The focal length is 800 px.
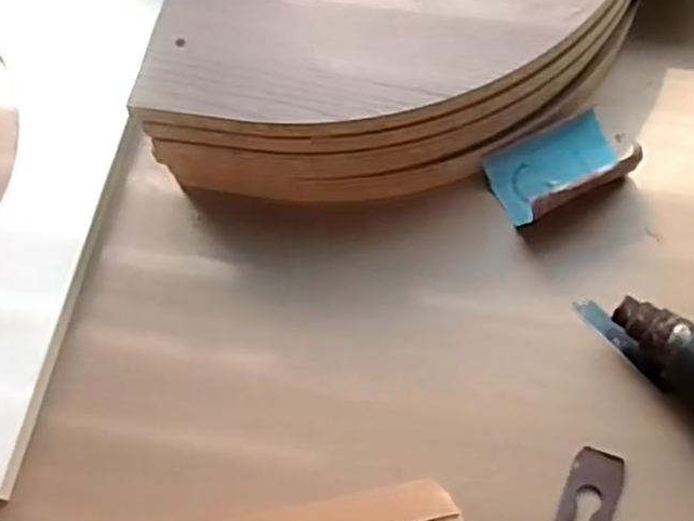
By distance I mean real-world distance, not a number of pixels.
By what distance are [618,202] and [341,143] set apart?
0.246 metres

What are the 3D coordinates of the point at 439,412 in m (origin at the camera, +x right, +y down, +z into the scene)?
(0.070, 0.115, 0.597)

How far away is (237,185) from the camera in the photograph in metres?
0.647

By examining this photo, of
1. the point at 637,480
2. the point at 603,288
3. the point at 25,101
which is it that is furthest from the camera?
the point at 25,101

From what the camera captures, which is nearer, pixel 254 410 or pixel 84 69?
pixel 254 410

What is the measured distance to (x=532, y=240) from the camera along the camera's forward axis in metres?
0.653

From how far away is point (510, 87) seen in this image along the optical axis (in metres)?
0.606

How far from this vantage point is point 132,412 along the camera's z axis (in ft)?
2.028

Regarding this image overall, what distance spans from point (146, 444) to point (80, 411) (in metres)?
0.057

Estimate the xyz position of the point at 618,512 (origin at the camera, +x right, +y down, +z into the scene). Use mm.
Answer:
(195, 181, 554)

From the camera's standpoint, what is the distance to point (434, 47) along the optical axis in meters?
0.609

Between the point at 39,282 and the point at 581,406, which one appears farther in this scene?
the point at 39,282

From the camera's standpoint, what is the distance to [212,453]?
605 mm

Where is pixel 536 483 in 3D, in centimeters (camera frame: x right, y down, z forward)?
(13.8, 16.2, 56.8)

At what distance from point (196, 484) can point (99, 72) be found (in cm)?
38.2

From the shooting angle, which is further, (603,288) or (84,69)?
(84,69)

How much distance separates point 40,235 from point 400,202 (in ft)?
0.957

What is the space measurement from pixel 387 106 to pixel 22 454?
368 mm

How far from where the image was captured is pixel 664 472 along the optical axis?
55.8cm

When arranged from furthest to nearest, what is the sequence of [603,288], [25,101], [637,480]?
[25,101], [603,288], [637,480]

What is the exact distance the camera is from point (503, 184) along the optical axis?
665 mm

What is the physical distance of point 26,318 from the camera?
635 mm
